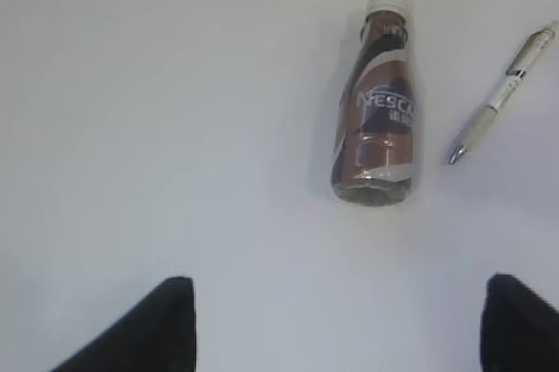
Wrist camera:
1. Is it a move to the right to line the TCP up with the coffee?
Yes
2. Checking: how far is the coffee from my camera right now? Tell me briefly.
About 16.2 inches from the camera.
